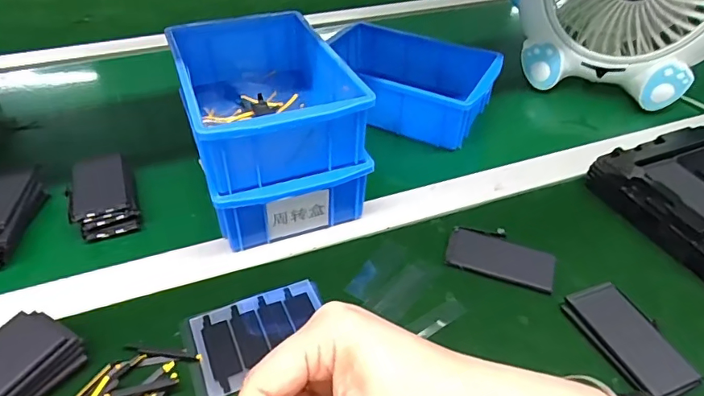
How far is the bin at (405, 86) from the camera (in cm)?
58.3
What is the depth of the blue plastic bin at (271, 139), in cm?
43.6
